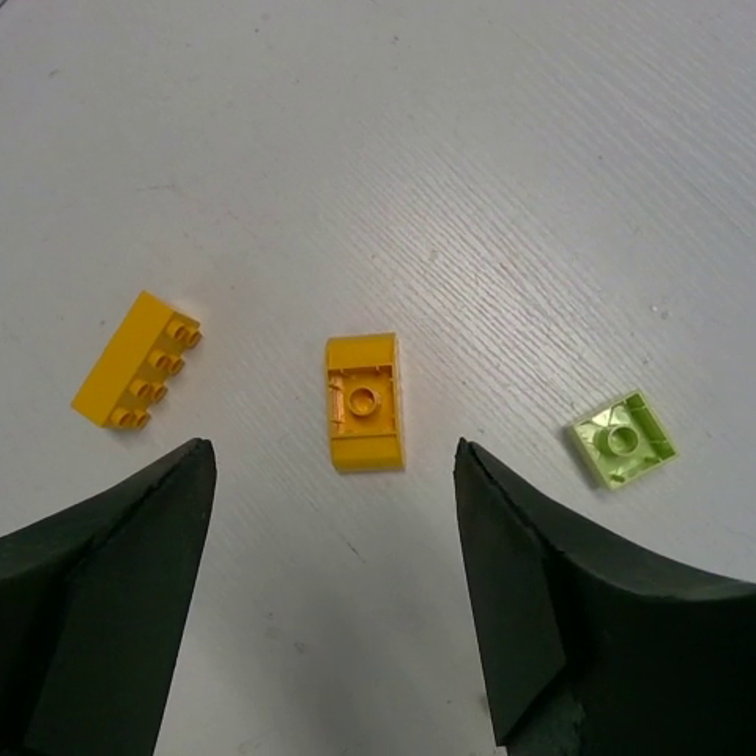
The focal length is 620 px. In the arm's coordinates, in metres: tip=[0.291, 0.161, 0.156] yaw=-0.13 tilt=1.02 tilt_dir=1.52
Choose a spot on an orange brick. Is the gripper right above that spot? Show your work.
Orange brick: at (364, 402)
Spot straight below the gripper: (385, 461)
Offset right in the picture: about -0.010 m
Offset up in the picture: about 0.027 m
Picture right, in the arm's axes = (cos(yaw), sin(yaw)) = (cos(-0.13), sin(-0.13)) = (0.992, -0.130)
Picture up, in the arm's axes = (-sin(yaw), cos(yaw)) = (0.130, 0.992)
Move = offset right * picture right + offset up * picture up = -0.010 * (0.992, -0.130) + 0.027 * (0.130, 0.992) = (-0.006, 0.028) m
New position = tip + move = (0.291, 0.161) + (-0.006, 0.028) = (0.285, 0.189) m
Distance to move = sqrt((-0.006)^2 + 0.028^2) = 0.029 m
Lined up (within 0.02 m)? 0.029 >= 0.02, so no
